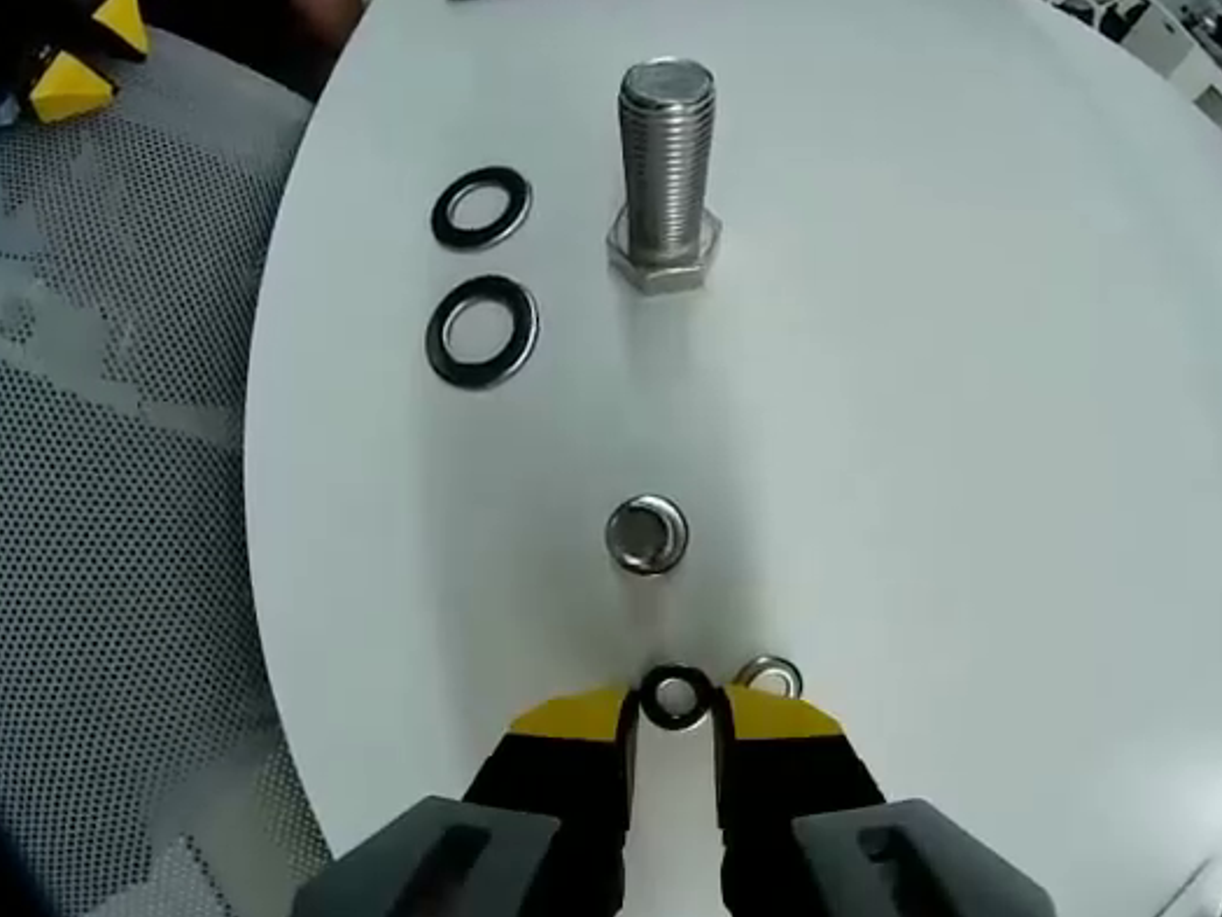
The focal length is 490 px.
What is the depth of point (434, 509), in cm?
12.8
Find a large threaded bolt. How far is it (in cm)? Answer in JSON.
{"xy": [665, 169], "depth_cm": 8.8}
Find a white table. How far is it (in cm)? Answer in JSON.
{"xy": [996, 386], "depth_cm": 13.0}
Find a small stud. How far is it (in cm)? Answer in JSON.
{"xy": [644, 535], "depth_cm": 12.3}
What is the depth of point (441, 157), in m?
0.145
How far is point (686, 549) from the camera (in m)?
0.125
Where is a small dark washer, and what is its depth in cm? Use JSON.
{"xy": [675, 698], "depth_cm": 12.0}
